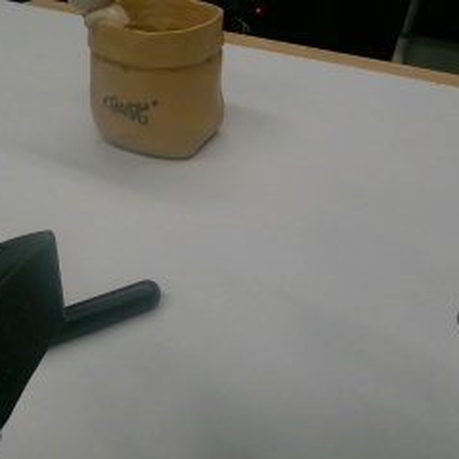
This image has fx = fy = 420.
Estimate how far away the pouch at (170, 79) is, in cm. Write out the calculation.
Actual size ≈ 7.5 cm
Edges: (90, 79), (218, 79)
Size in the image = 218 - 90 = 128 px
Distance from the camera = focal length * actual size / size in the image = 420 * 7.5 / 128 = 24.6 cm
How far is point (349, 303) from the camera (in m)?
0.176
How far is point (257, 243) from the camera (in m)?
0.203
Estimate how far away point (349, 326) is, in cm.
16.7
